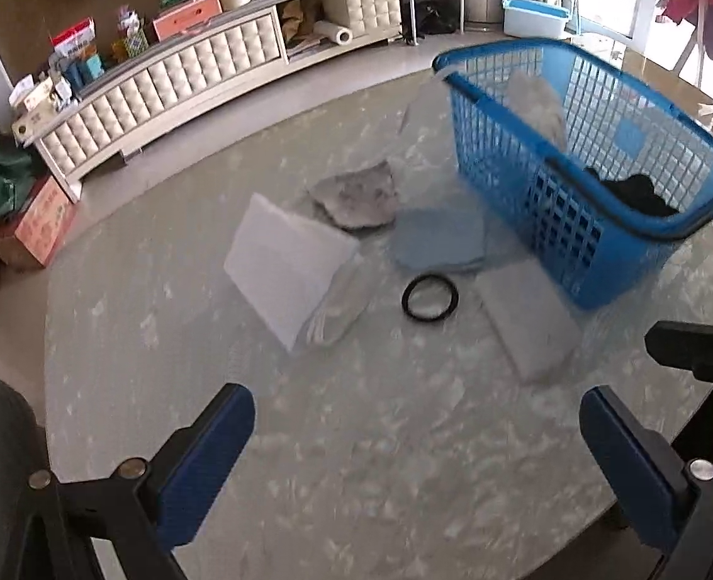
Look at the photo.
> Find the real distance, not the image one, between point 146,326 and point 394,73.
139.2cm.
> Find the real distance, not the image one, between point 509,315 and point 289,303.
16.9cm.
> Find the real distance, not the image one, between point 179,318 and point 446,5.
192.7cm.
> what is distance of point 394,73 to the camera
136.0cm.
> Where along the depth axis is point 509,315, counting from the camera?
28.5cm.
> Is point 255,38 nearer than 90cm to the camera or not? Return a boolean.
False
